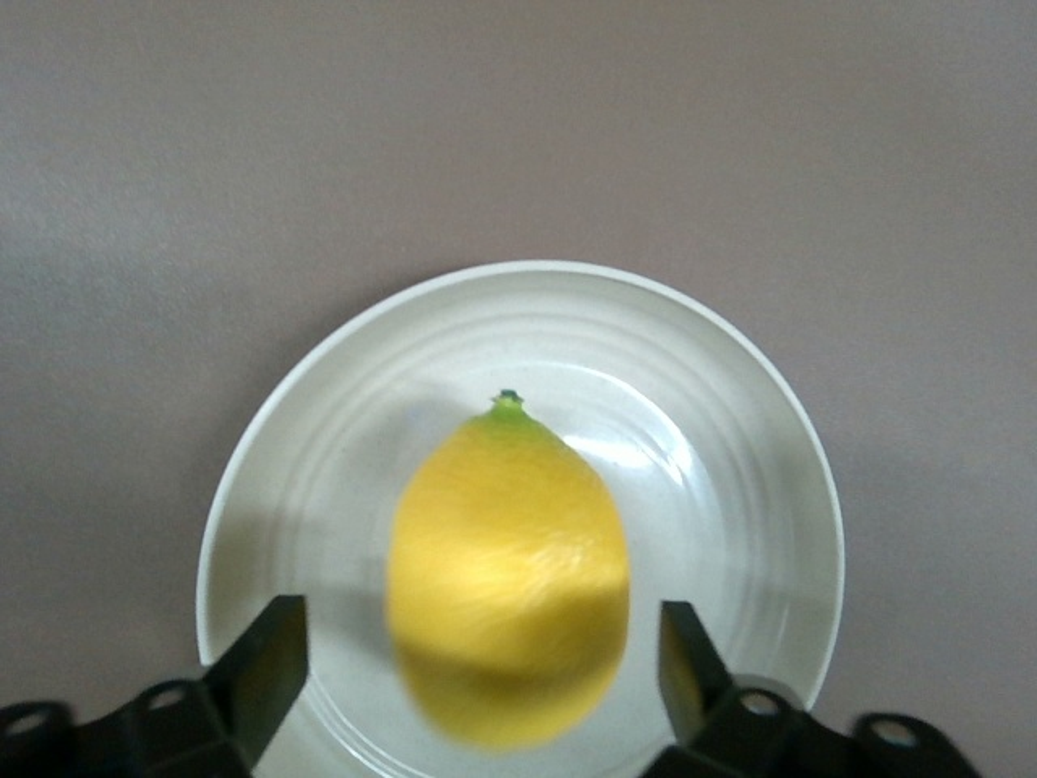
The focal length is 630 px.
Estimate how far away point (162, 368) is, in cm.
19.0
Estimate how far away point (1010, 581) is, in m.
0.25
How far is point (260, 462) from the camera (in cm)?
17.7
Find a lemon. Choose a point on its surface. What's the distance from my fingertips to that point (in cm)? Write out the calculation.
Where the fingertips would meet: pixel (484, 633), depth ≈ 16.4 cm
Lemon: pixel (509, 568), depth ≈ 15.4 cm
Ahead = object depth - fingertip depth = 15.4 - 16.4 = -1.0 cm
Right of the fingertips ≈ 0.7 cm
Down from the fingertips ≈ -2.0 cm
Total distance = sqrt(ahead^2 + right^2 + down^2) = sqrt((-1.0)^2 + 0.7^2 + (-2.0)^2) = 2.3 cm
